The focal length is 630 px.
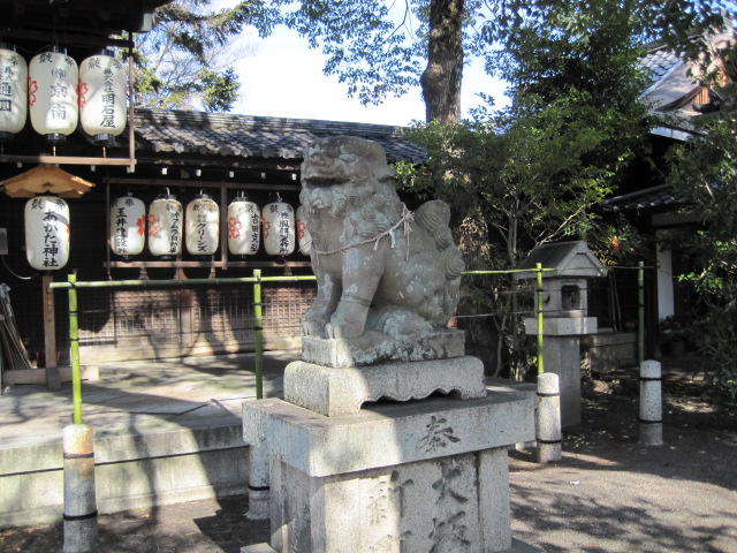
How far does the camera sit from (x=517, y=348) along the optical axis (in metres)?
8.91

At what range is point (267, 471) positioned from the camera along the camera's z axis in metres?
5.11

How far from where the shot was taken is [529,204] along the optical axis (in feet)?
27.5

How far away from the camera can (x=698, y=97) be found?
16.6 m

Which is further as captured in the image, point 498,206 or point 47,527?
point 498,206

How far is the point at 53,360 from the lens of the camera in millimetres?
8211

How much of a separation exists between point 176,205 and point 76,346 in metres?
5.43

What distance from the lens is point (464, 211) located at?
8781mm

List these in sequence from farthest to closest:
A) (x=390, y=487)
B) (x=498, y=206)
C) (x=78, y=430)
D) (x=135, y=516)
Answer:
(x=498, y=206) → (x=135, y=516) → (x=78, y=430) → (x=390, y=487)

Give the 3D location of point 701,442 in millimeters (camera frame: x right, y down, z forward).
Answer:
(3822, 1908, 7270)

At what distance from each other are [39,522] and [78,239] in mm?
5511

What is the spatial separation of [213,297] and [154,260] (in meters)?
1.14

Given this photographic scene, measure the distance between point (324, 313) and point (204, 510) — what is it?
2.81 m

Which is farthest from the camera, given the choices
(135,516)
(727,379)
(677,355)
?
(677,355)

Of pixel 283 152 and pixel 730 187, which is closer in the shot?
pixel 730 187

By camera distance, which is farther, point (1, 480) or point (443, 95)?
point (443, 95)

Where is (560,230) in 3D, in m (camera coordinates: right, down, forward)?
(3.11, -0.74, 10.27)

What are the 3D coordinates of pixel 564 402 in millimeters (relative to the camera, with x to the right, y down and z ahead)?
(2538, 1630, 8195)

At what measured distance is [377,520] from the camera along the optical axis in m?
3.27

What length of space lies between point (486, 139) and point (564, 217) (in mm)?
2257

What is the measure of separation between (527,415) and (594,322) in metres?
5.02

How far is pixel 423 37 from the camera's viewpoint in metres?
13.5

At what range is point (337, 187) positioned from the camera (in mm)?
3549
